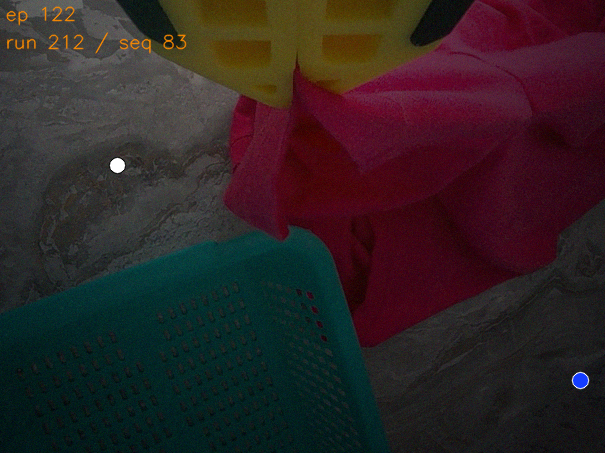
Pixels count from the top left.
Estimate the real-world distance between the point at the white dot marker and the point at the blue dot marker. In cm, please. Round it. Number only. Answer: 59
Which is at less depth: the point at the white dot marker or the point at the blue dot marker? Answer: point at the white dot marker
